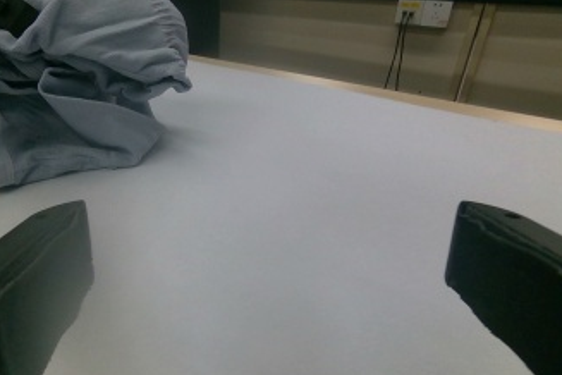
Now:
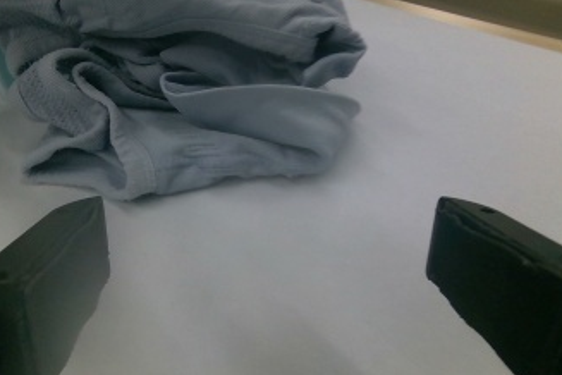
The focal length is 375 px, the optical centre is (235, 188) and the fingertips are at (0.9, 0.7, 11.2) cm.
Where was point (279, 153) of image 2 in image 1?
[104, 154]
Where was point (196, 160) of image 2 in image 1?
[43, 162]
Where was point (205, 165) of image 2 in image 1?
[50, 165]
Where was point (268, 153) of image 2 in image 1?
[96, 155]
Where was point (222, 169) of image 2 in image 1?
[63, 167]
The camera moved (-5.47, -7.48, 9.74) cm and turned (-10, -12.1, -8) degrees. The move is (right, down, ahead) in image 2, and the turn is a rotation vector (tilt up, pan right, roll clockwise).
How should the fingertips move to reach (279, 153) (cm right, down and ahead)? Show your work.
Same point in image 1: (104, 154)
Lens distortion: small
Without the rotation = (104, 154) rotated by (10, 12.1, 8) degrees = (195, 77)
Parallax in x = 195 - 279 = -84 px
Pixels from centre = 195 - 235 = -40 px
Depth = (focal length · move right - pixels from centre · move ahead) / parallax = (375 · (-5.47) - (-40) · 9.74) / (-84) = (-2051.25 - (-389.6)) / (-84) = -1661.65 / (-84) = 19.8 cm
Right of the camera = (x - centre x) · depth / focal length = (279 - 235) · 19.8 / 375 = 2.3 cm
Down from the camera = (y - centre y) · depth / focal length = (153 - 188) · 19.8 / 375 = -1.8 cm
Offset = (right, down, depth) - fingertips = (2.3, -1.8, 19.8) - (0.9, 0.7, 11.2) = (1.4, -2.5, 8.6) cm
Would closing now pinch that exact spot? no
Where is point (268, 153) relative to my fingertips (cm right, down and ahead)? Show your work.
Same point in image 1: (96, 155)
Lens distortion: small
Without the rotation = (96, 155) rotated by (10, 12.1, 8) degrees = (188, 77)
Parallax in x = 188 - 268 = -80 px
Pixels from centre = 188 - 235 = -47 px
Depth = (focal length · move right - pixels from centre · move ahead) / parallax = (375 · (-5.47) - (-47) · 9.74) / (-80) = (-2051.25 - (-457.78)) / (-80) = -1593.47 / (-80) = 19.9 cm
Right of the camera = (x - centre x) · depth / focal length = (268 - 235) · 19.9 / 375 = 1.8 cm
Down from the camera = (y - centre y) · depth / focal length = (153 - 188) · 19.9 / 375 = -1.9 cm
Offset = (right, down, depth) - fingertips = (1.8, -1.9, 19.9) - (0.9, 0.7, 11.2) = (0.9, -2.6, 8.7) cm
Would closing now pinch that exact spot? no
